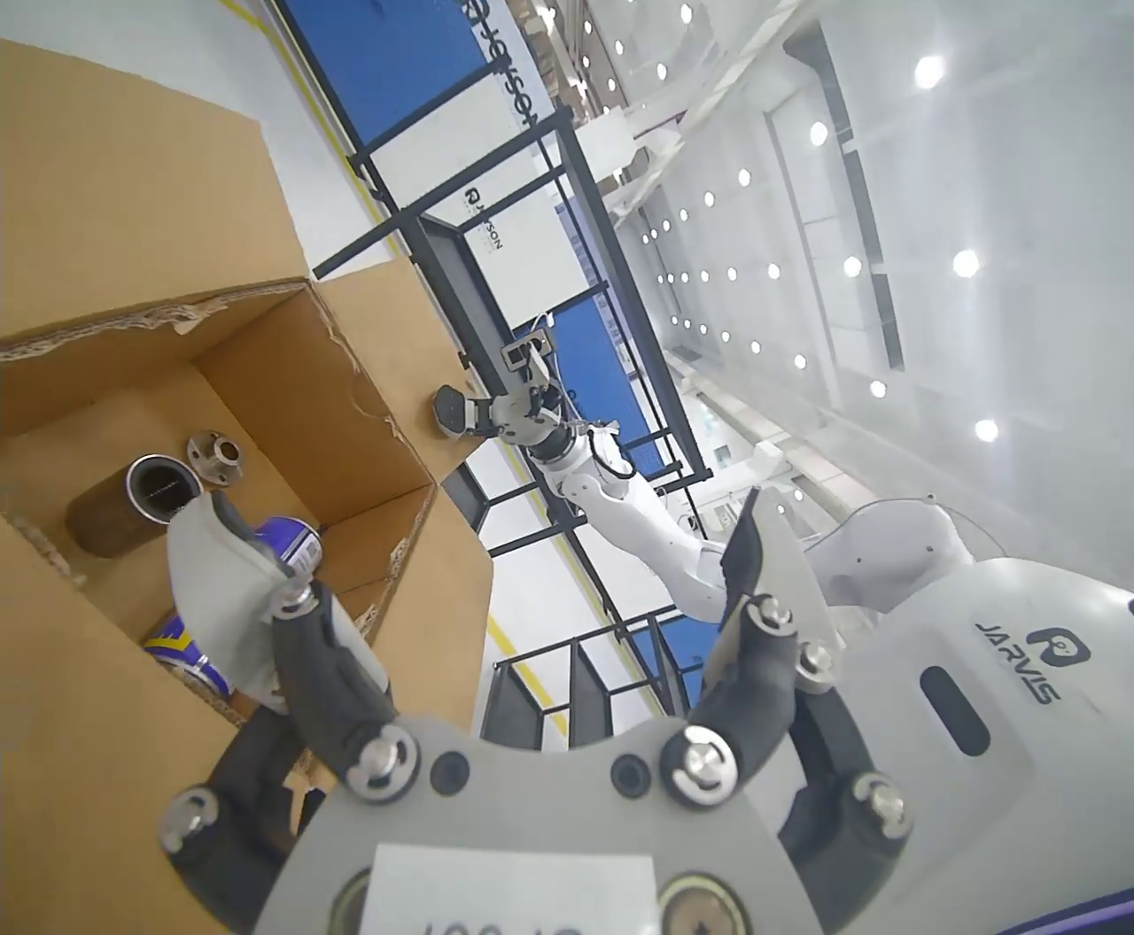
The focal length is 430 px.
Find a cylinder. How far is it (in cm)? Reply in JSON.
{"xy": [128, 507], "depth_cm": 24.5}
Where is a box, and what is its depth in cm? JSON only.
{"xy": [163, 310], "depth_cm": 22.4}
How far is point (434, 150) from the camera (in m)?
2.559
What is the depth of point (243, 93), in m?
1.759
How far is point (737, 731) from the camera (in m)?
0.061
